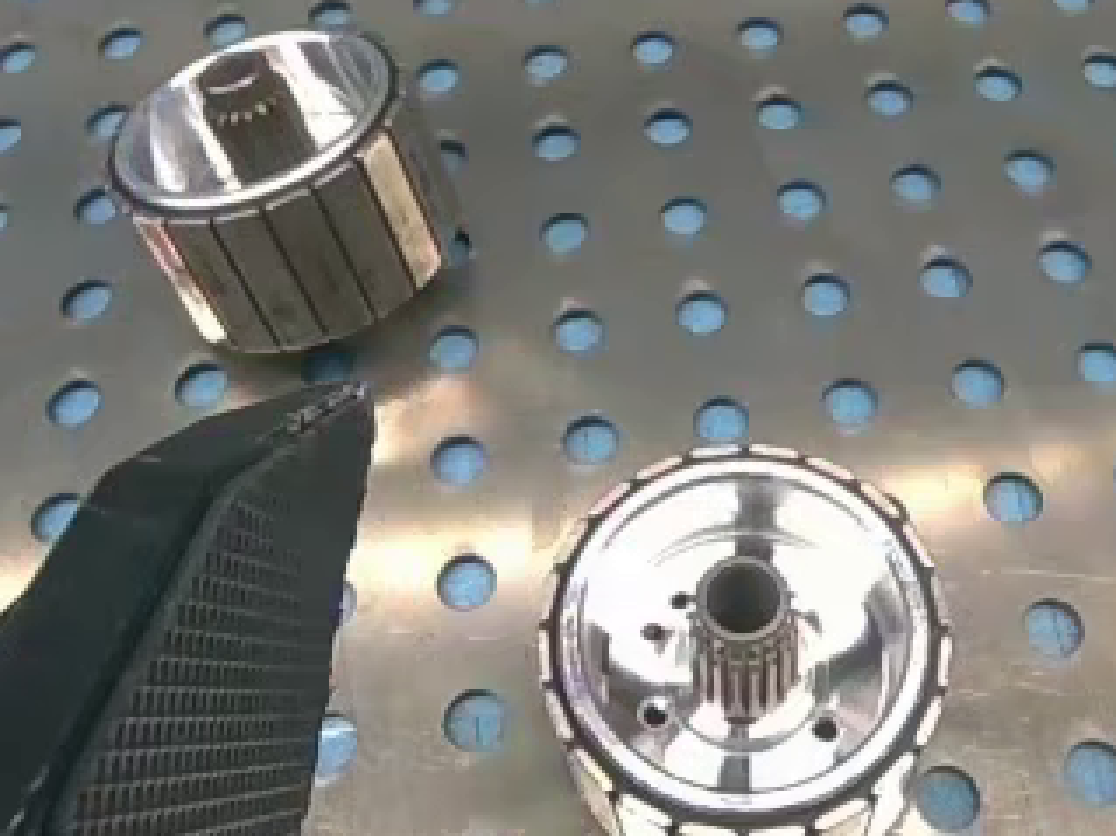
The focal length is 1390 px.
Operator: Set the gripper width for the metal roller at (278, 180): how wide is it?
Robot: Close to 4.4cm.
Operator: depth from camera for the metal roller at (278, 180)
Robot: 19.9cm.
